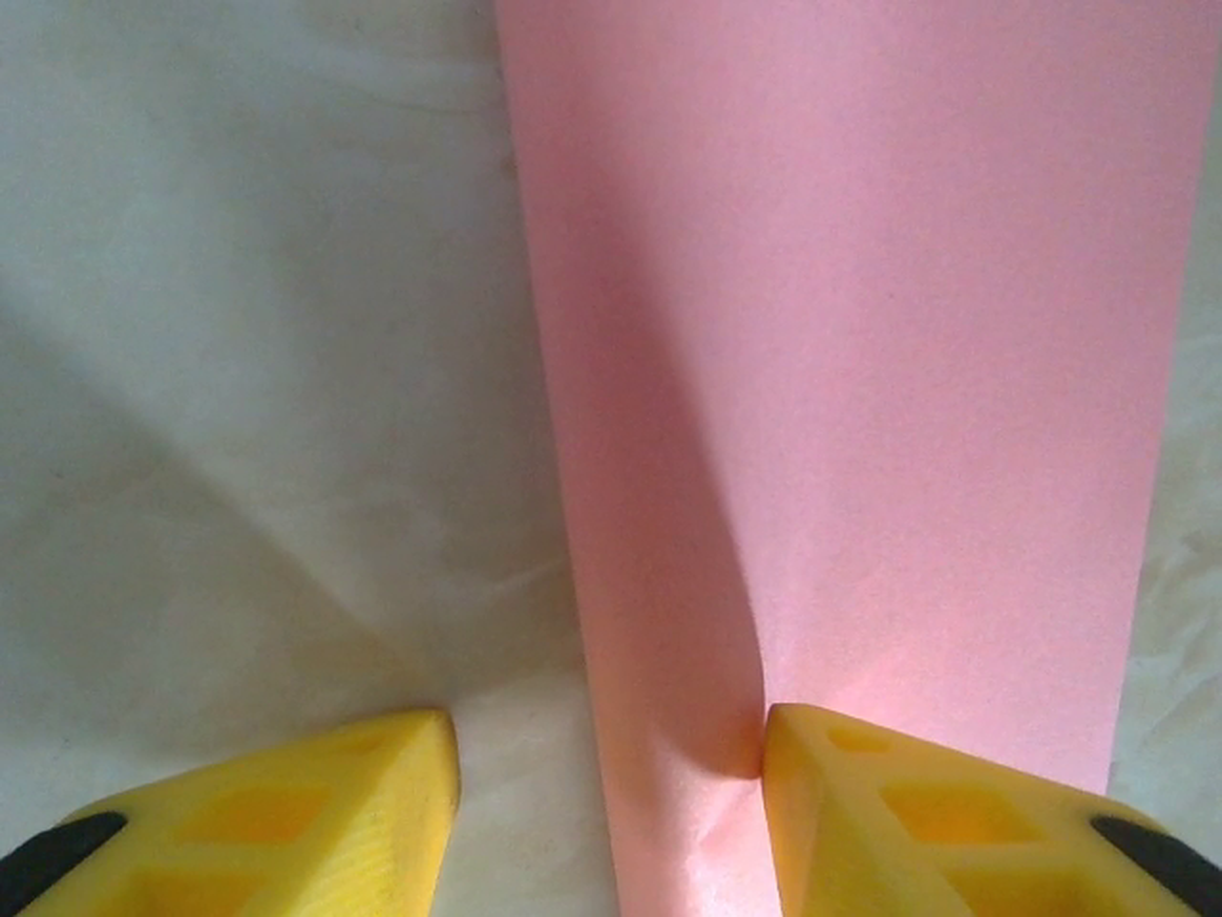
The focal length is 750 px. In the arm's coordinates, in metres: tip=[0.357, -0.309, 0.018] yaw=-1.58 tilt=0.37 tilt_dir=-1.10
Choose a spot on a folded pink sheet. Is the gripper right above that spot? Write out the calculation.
Folded pink sheet: at (860, 383)
Spot straight below the gripper: (597, 725)
Offset right in the image ≈ 0.034 m
Offset up in the image ≈ 0.043 m
Image right, in the arm's axes = (cos(yaw), sin(yaw)) = (cos(-1.58), sin(-1.58)) = (-0.009, -1.000)
Image up, in the arm's axes = (-sin(yaw), cos(yaw)) = (1.000, -0.009)
Move = offset right · image right + offset up · image up = 0.034 · (-0.009, -1.000) + 0.043 · (1.000, -0.009) = (0.043, -0.034) m
New position = tip + move = (0.357, -0.309) + (0.043, -0.034) = (0.400, -0.343) m
Length of the move = √(0.043² + (-0.034)²) = 0.055 m
Lined up (within 0.02 m)? 0.055 ≥ 0.02, so no
